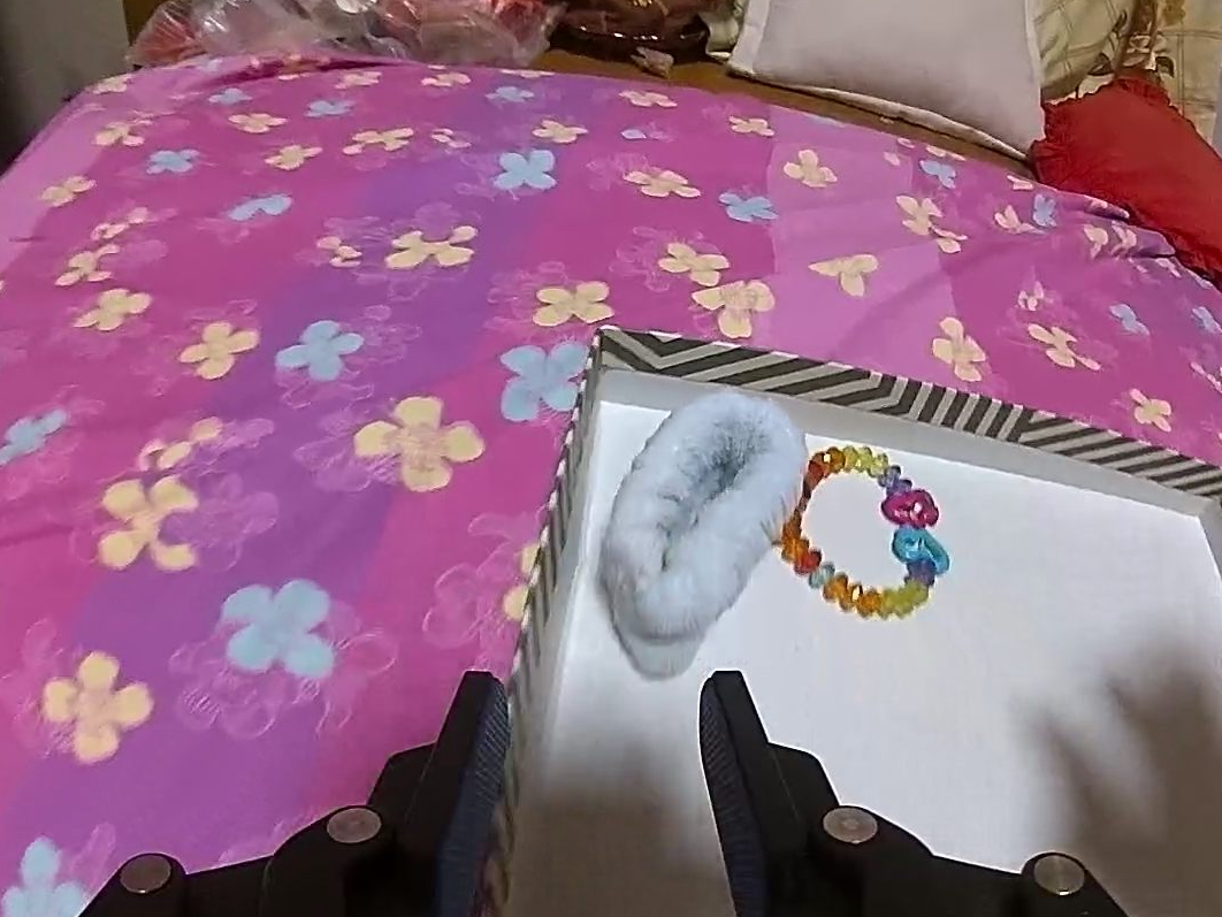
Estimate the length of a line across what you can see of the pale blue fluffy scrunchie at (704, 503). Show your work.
Real span ~ 4.3 cm
Edge pixels: (623, 480), (752, 568)
Apparent span = sqrt((752 - 623)**2 + (568 - 480)**2) = 156 px
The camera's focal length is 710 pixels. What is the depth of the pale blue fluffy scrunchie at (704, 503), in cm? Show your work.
Distance from the camera = focal length * real span / apparent span = 710 * 4.3 / 156 = 19.6 cm
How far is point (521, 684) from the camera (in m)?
0.170
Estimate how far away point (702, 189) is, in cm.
40.7
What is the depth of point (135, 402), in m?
0.259
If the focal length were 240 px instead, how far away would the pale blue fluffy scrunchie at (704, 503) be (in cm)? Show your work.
Distance from the camera = focal length * real span / apparent span = 240 * 4.3 / 156 = 6.6 cm
